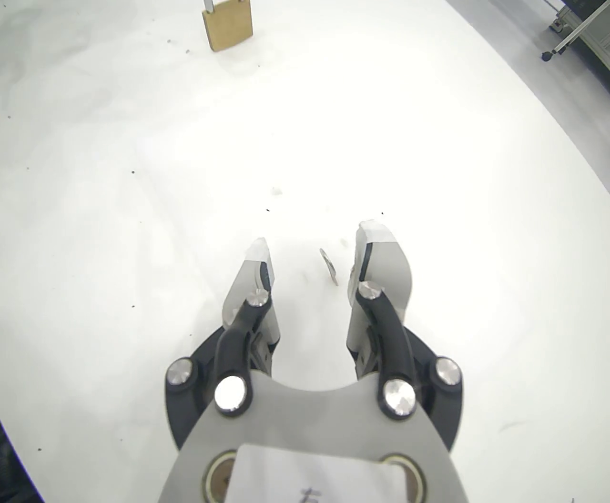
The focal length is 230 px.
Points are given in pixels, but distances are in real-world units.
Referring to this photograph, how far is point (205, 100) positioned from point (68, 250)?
159mm

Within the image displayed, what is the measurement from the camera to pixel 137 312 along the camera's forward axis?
150 millimetres

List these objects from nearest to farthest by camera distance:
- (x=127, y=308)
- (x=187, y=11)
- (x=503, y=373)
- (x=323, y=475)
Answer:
(x=323, y=475)
(x=127, y=308)
(x=503, y=373)
(x=187, y=11)

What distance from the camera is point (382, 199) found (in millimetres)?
192

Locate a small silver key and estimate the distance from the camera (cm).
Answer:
[329,266], 17.2 cm

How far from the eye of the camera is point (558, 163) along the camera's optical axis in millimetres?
235

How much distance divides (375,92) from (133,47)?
0.237 m

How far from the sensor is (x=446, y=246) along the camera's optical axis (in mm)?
189

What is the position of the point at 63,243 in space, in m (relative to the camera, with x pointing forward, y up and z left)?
(0.152, -0.003, 0.177)

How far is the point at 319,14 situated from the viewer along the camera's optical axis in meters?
0.240

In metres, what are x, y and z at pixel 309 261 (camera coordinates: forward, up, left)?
(0.171, -0.016, -0.002)

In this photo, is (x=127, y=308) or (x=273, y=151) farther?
(x=273, y=151)

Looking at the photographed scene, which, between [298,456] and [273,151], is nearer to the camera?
[298,456]

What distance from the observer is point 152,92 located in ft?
0.620

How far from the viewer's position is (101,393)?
137 mm

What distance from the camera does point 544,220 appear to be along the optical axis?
0.212 m

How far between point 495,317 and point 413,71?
0.831 ft

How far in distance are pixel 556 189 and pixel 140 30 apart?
1.494 ft
